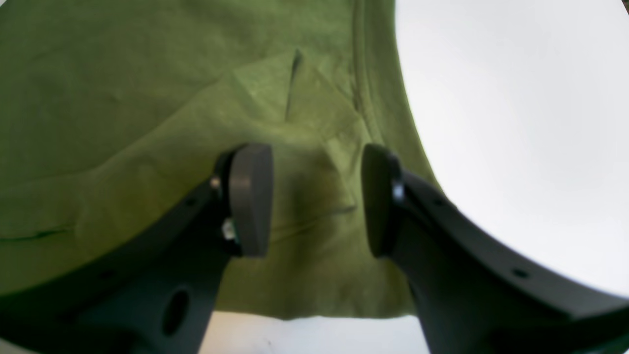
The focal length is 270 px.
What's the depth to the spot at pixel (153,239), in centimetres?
about 6.5cm

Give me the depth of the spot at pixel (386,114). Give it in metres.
about 0.150m

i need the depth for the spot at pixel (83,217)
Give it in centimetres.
about 17.8cm

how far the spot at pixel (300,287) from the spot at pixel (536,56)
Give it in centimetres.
about 17.8cm

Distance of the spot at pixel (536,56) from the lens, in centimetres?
about 14.3cm

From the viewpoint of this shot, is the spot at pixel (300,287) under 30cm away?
yep

